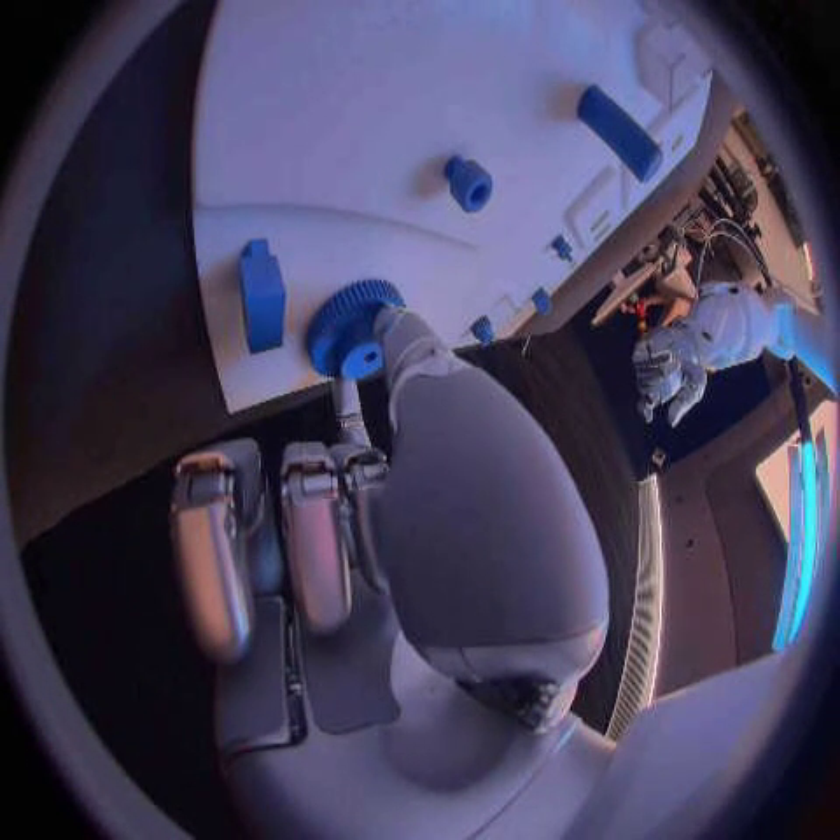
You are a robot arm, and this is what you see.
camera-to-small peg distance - 5.8 centimetres
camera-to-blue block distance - 5.4 centimetres
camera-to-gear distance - 11.2 centimetres
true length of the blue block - 3.1 centimetres
